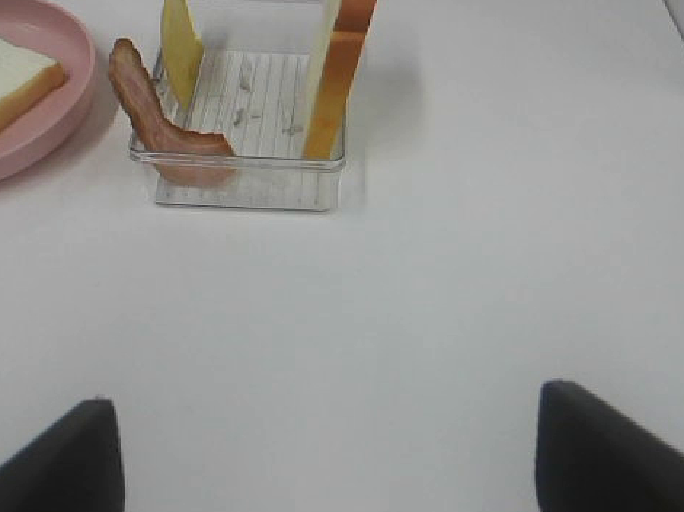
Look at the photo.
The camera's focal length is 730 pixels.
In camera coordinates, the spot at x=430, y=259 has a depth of 454 mm.
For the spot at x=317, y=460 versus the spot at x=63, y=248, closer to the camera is the spot at x=317, y=460.
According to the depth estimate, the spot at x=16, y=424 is 372 mm from the camera.
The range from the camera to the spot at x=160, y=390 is 388 mm.
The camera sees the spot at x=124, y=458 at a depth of 363 mm.
